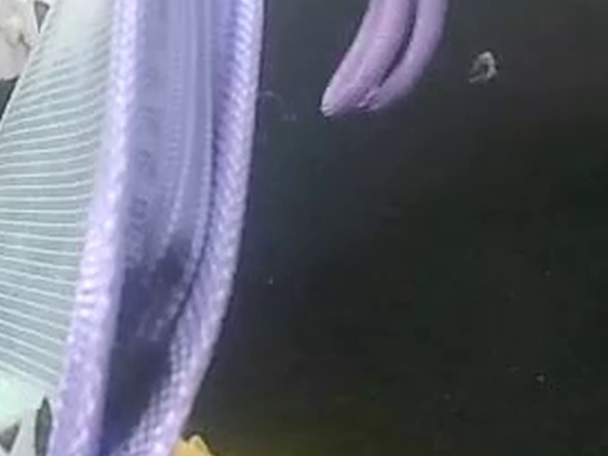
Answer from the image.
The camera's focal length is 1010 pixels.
The range from the camera to the spot at pixel (546, 323) is 0.366 metres.
The estimated depth of the spot at pixel (591, 215) from the camera is 0.414 metres.
From the lens, the spot at pixel (593, 354) is about 0.348 metres away.
